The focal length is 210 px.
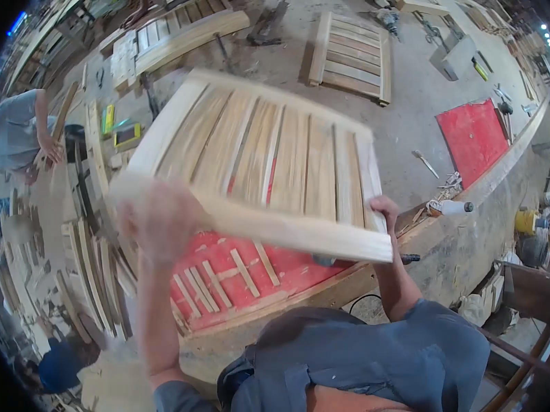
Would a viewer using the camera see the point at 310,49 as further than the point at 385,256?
Yes

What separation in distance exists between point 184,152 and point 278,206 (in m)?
0.151

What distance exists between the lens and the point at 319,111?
396 millimetres

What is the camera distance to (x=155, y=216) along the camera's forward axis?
0.195 metres

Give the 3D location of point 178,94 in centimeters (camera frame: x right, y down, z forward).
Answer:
(-17.6, -19.6, 31.2)

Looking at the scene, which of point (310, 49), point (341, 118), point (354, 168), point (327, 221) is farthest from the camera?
point (310, 49)

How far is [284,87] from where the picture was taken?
24.44 inches

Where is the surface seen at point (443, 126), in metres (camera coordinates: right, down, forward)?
(0.696, -0.328, 0.622)

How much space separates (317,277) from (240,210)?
48.3 centimetres

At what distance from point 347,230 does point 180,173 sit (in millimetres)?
242

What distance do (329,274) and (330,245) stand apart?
41.4cm

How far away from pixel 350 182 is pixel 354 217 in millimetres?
64

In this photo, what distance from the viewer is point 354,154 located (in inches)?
14.59

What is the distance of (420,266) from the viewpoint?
53.94 inches

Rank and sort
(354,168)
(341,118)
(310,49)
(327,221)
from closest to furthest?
(327,221), (354,168), (341,118), (310,49)

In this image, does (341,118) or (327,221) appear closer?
(327,221)

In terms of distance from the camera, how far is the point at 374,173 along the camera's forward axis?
0.363 meters

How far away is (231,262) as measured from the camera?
64.0 cm

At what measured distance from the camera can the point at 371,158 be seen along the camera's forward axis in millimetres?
381

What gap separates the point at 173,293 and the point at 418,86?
1.249 metres

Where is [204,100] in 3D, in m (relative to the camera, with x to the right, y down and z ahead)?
(-0.124, -0.181, 0.320)

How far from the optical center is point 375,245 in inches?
11.49
